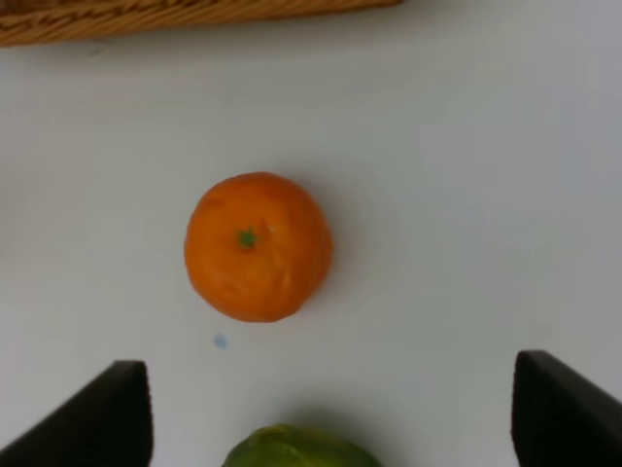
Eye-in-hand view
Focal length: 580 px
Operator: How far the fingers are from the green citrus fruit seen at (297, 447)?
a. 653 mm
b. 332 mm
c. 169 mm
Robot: c
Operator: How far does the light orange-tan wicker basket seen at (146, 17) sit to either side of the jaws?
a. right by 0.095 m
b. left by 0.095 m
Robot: b
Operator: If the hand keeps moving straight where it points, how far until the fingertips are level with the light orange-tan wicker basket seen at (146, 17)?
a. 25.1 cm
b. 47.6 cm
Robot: a
